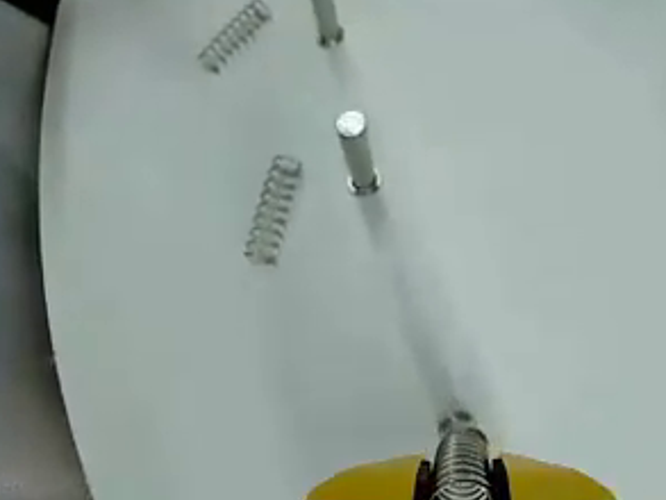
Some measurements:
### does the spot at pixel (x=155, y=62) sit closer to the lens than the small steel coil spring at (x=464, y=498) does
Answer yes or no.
No.

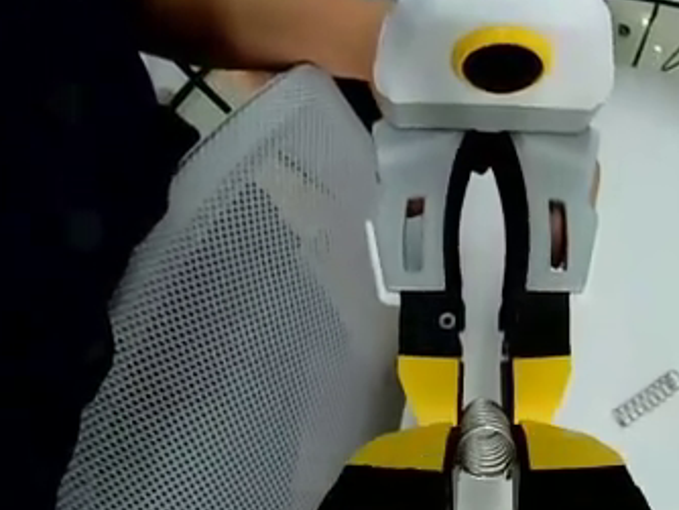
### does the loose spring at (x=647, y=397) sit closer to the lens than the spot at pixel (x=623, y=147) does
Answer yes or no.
Yes.

